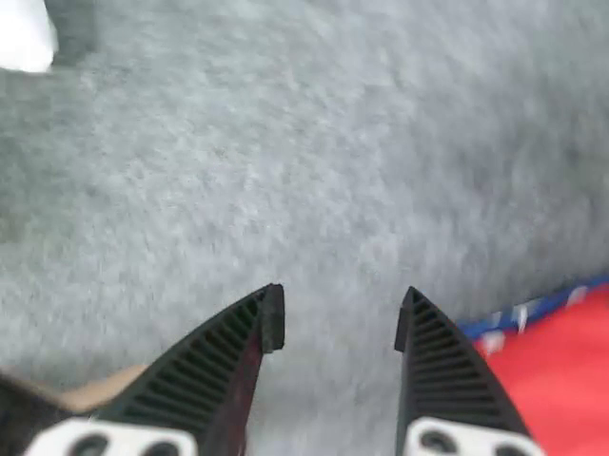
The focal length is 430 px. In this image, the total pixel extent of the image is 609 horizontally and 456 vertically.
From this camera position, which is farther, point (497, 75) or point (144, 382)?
point (497, 75)

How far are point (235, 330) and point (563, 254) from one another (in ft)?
0.666

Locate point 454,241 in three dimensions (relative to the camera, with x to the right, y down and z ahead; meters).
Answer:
(0.077, 0.007, 0.235)

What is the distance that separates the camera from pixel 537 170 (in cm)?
22.1

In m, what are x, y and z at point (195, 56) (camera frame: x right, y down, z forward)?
(-0.055, -0.079, 0.199)

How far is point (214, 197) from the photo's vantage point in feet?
0.731

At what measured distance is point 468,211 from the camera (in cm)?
22.9

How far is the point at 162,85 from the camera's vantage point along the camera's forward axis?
7.98 inches

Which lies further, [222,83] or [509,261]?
[509,261]

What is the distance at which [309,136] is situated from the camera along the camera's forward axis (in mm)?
213

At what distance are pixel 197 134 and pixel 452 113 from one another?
0.125m

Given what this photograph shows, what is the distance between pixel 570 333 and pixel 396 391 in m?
0.106

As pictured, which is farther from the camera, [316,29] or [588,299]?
[588,299]

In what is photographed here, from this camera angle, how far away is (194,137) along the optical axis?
21.2cm

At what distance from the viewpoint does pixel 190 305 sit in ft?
0.803

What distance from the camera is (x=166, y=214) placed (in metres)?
0.225

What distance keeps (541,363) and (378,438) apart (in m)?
0.120
